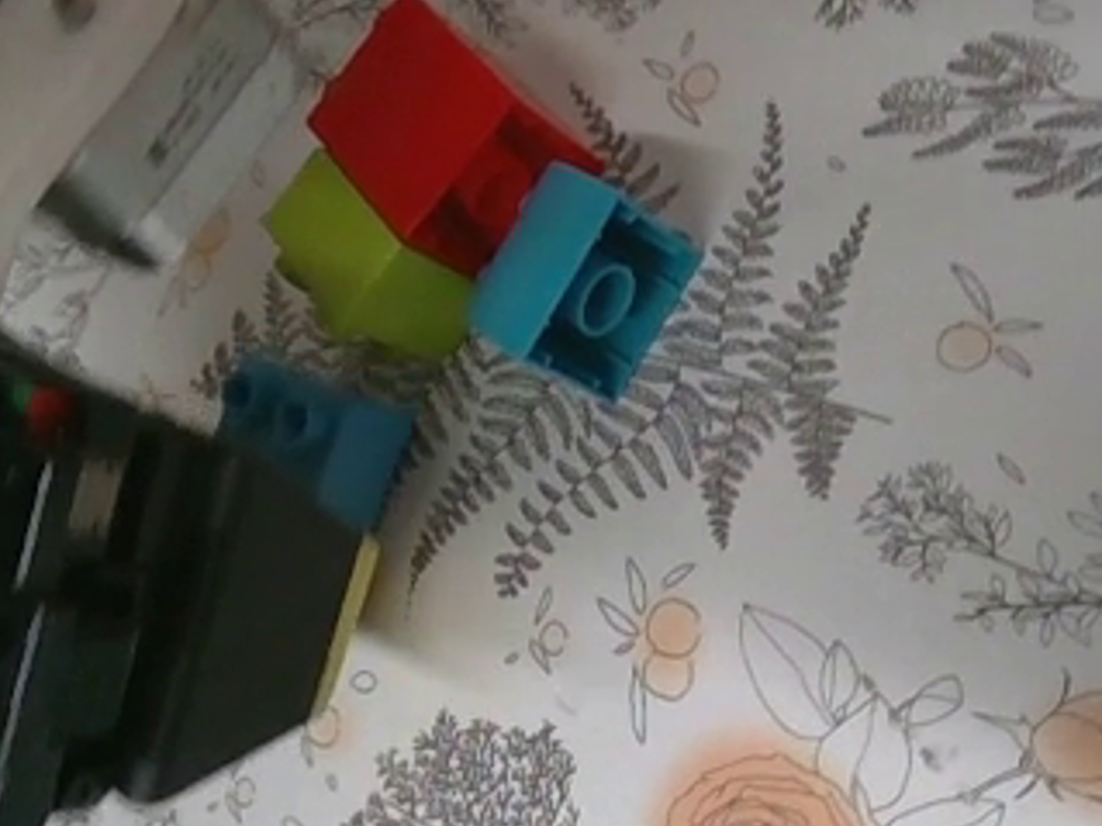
Input: the blue brick @ (578, 292) how wide
Output: 3.2 cm
